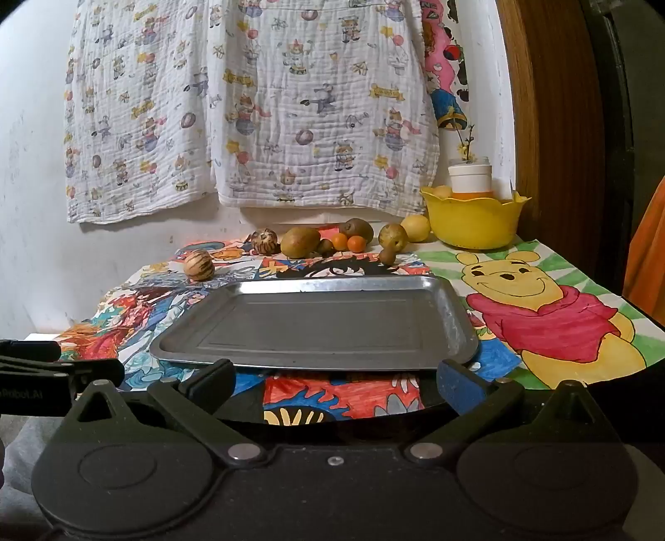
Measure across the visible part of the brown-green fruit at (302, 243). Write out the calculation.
Real size ≈ 6.8 cm
Opposite edges: (280, 243), (319, 243)
Apparent size = 319 - 280 = 39 px
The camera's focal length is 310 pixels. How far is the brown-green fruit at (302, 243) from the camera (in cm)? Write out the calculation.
Distance from the camera = focal length × real size / apparent size = 310 × 6.8 / 39 = 54.1 cm
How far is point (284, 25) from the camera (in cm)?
49.1
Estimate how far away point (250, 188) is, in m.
0.583
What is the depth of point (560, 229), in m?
0.479
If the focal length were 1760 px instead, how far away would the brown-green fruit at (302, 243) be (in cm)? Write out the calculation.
Distance from the camera = focal length × real size / apparent size = 1760 × 6.8 / 39 = 306.9 cm
